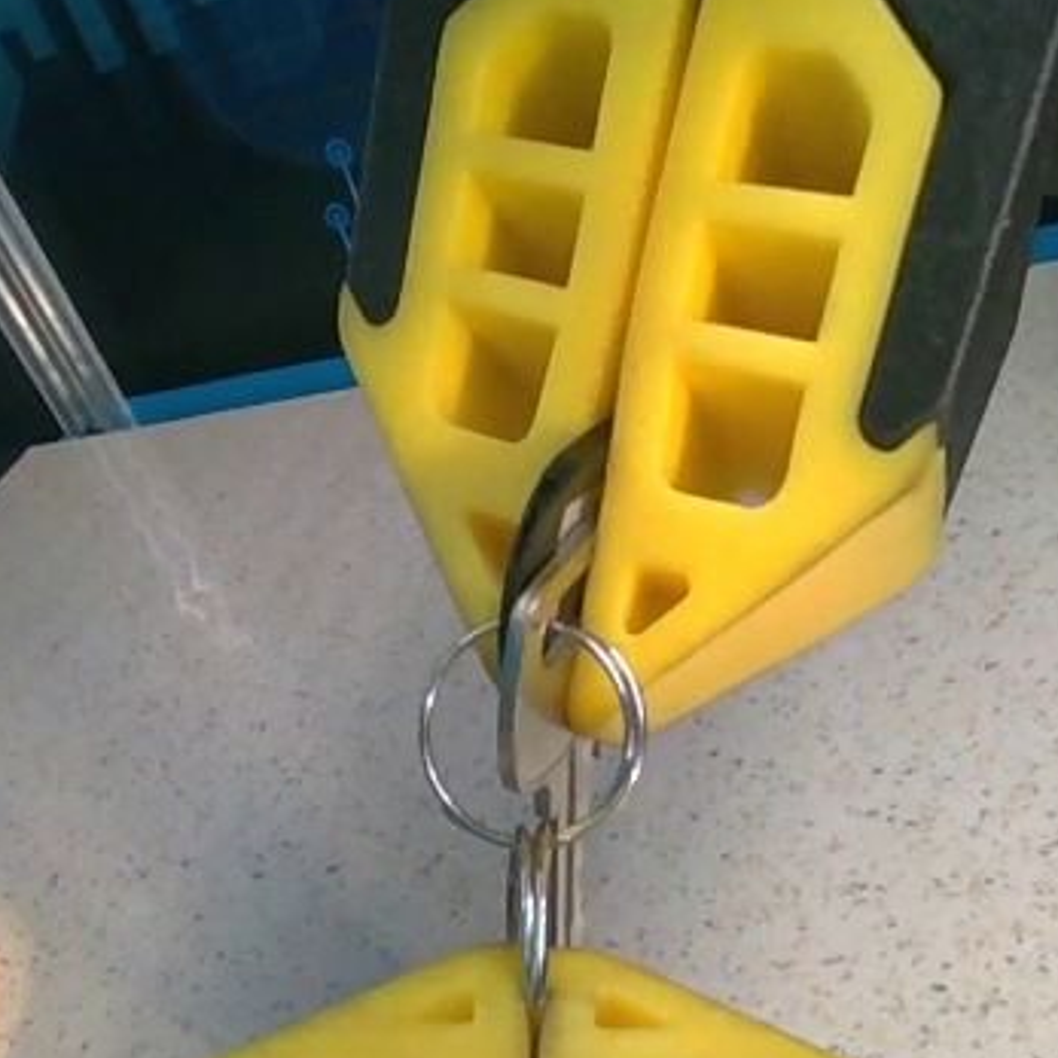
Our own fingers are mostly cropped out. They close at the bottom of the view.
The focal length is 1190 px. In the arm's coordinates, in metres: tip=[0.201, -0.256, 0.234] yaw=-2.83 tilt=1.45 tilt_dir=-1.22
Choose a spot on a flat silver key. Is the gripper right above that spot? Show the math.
Flat silver key: at (553, 541)
Going straight down, the gripper lands: below the image
Offset right in the image ≈ 0.010 m
Offset up in the image ≈ 0.024 m
Image right, in the arm's axes = (cos(yaw), sin(yaw)) = (cos(-2.83), sin(-2.83)) = (-0.952, -0.307)
Image up, in the arm's axes = (-sin(yaw), cos(yaw)) = (0.307, -0.952)
Move = offset right × image right + offset up × image up = 0.010 × (-0.952, -0.307) + 0.024 × (0.307, -0.952) = (-0.002, -0.026) m
Goal = tip + move = (0.201, -0.256) + (-0.002, -0.026) = (0.199, -0.282) m
Distance to move = √((-0.002)² + (-0.026)²) = 0.026 m
Lined up (within 0.02 m)? 0.026 ≥ 0.02, so no
